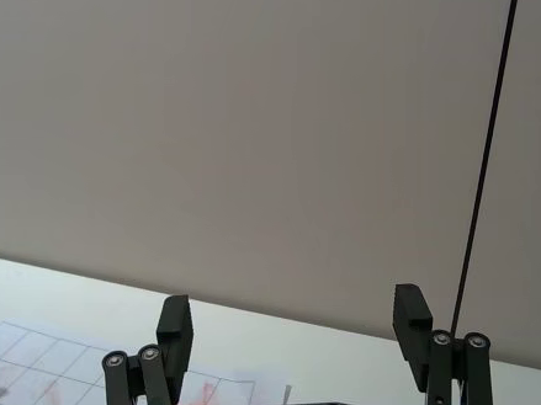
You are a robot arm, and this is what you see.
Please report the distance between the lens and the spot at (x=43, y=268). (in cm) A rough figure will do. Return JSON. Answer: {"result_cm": 52}
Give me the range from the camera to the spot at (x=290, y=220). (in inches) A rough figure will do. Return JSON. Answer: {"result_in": 17}
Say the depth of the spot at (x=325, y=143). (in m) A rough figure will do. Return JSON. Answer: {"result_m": 0.40}
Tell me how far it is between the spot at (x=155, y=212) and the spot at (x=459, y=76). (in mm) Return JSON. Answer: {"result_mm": 304}
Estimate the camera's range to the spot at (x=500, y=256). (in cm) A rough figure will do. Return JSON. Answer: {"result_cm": 39}
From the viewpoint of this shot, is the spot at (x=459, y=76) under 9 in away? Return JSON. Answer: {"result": false}
